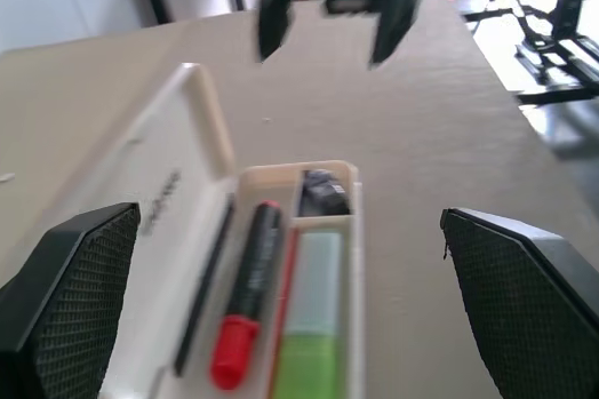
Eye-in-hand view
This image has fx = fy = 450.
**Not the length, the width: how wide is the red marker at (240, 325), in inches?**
0.7 in

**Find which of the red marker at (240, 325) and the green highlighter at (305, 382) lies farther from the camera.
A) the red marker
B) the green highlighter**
A)

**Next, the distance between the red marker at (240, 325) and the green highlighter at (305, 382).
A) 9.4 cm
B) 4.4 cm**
B)

